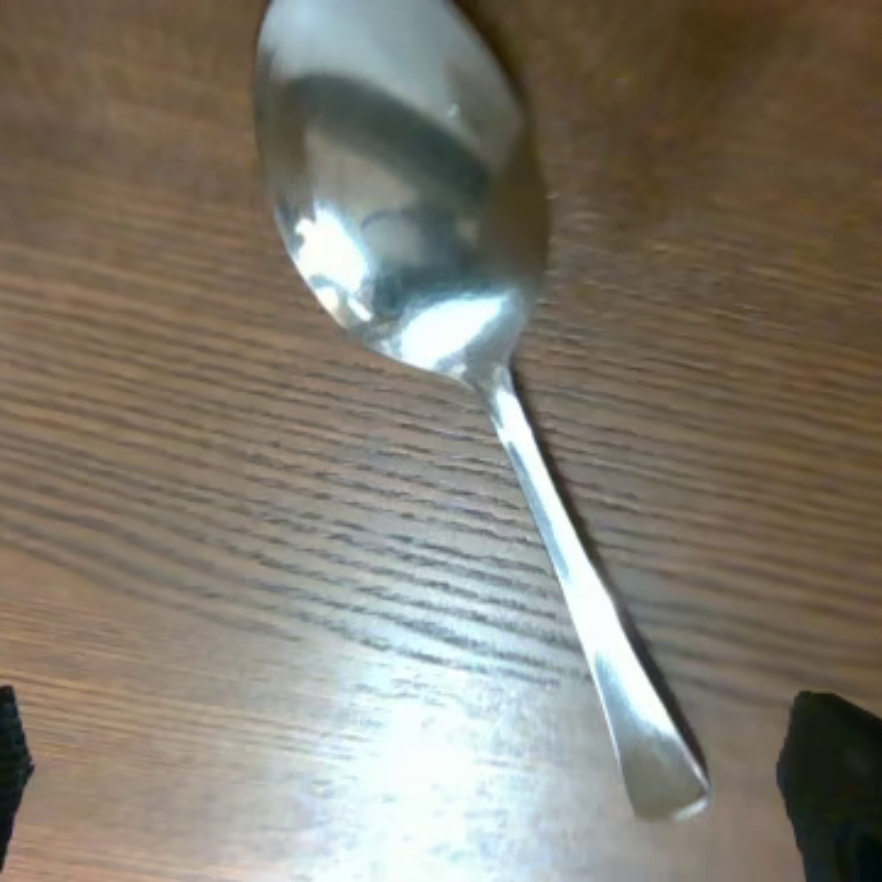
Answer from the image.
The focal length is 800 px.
The distance from the camera to the spoon comes out to 12.3 cm.
In my own camera frame, to point at the spoon I have to go up.
